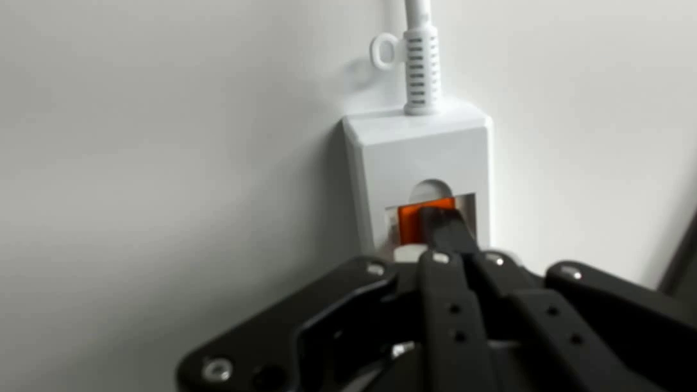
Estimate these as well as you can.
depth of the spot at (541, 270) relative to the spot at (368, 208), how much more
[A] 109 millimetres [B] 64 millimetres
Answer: [B] 64 millimetres
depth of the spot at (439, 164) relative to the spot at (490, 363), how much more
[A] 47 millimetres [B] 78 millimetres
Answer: [B] 78 millimetres
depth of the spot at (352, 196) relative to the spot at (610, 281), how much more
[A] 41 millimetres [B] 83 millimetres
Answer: [B] 83 millimetres
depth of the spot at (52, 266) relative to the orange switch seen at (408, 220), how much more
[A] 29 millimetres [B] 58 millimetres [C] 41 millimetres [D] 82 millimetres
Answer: [A] 29 millimetres
